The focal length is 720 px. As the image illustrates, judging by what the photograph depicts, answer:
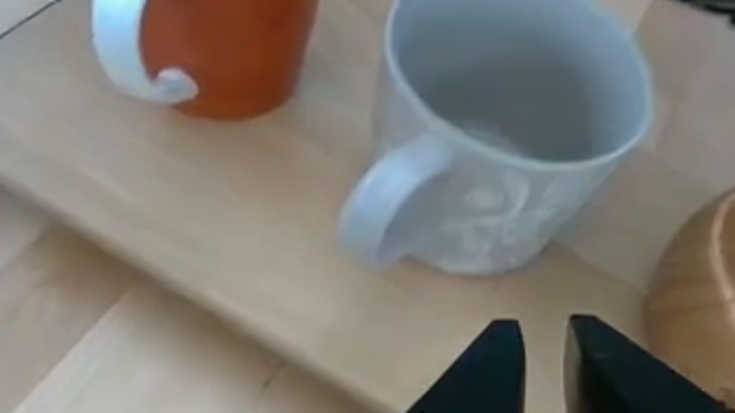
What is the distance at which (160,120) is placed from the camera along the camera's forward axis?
326 millimetres

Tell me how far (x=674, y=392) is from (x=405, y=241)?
0.650 feet

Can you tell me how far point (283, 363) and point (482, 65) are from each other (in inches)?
6.15

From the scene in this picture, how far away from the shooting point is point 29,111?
318mm

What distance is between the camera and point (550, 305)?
0.309 metres

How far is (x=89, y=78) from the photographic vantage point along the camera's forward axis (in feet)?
1.092

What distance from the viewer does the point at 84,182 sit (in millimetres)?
303

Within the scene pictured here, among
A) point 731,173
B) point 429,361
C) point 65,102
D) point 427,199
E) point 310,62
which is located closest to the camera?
point 427,199

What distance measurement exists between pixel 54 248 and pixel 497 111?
8.16 inches

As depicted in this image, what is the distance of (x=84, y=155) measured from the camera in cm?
31.1

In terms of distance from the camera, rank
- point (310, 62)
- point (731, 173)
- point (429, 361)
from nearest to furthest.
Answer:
point (429, 361) < point (310, 62) < point (731, 173)

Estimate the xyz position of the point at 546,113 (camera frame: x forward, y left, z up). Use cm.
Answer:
(31.7, -8.1, 4.2)

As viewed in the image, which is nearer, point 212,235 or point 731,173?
point 212,235

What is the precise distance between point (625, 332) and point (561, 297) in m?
0.033

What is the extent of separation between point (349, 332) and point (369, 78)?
0.454 ft

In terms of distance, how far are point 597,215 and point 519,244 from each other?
0.274 feet

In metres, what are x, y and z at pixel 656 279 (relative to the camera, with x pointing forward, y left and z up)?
(0.312, -0.133, -0.033)

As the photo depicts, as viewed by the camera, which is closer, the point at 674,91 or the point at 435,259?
the point at 435,259

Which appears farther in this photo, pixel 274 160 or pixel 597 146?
pixel 274 160

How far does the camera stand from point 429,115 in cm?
23.2

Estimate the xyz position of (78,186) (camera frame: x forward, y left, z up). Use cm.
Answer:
(30.1, 11.3, 0.8)

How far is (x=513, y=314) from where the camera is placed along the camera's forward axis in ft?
0.992

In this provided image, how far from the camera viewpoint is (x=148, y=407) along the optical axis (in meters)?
0.295
